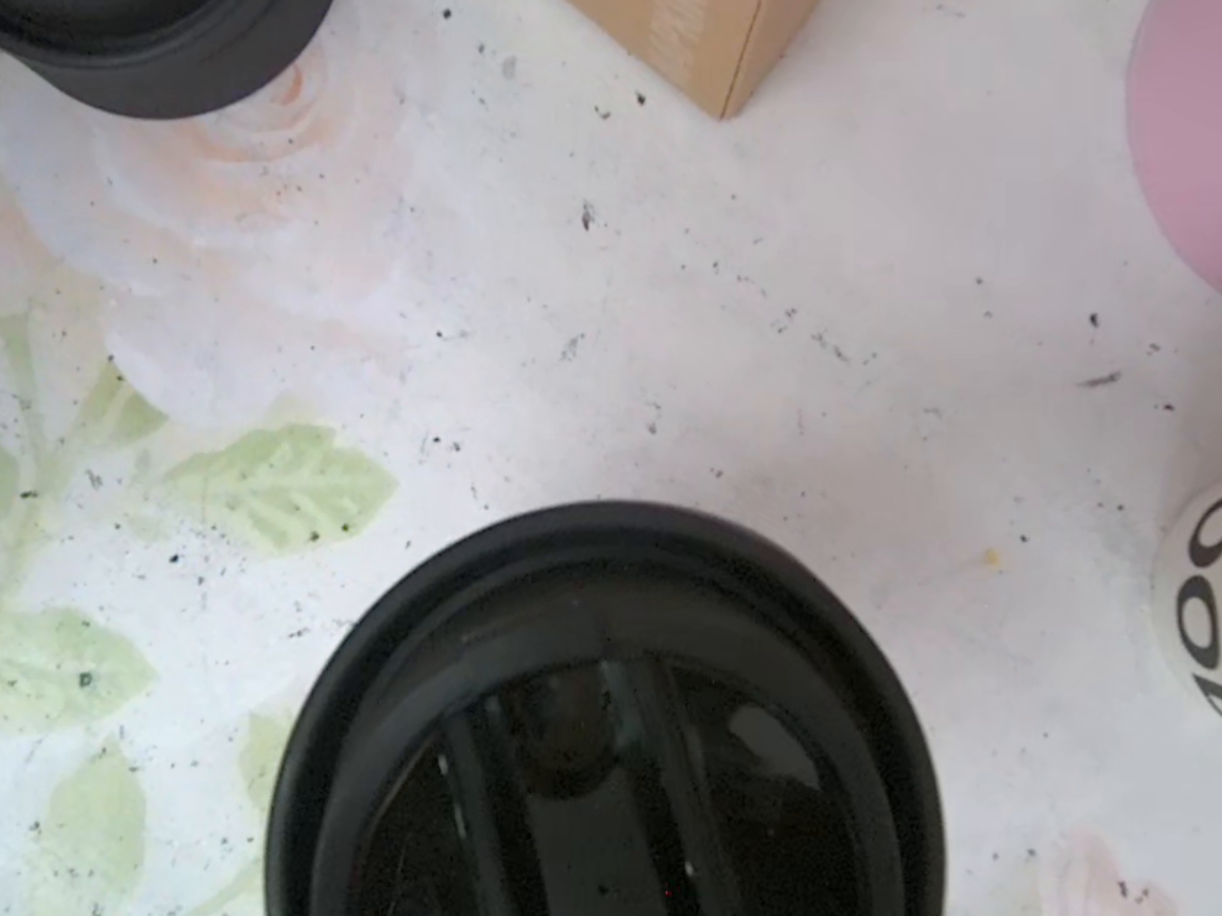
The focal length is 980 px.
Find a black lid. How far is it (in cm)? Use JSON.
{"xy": [602, 834], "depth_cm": 11.5}
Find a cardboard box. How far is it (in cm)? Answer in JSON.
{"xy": [690, 18], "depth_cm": 20.6}
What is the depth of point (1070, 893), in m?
0.241
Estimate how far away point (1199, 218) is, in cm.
23.3
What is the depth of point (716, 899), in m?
0.115
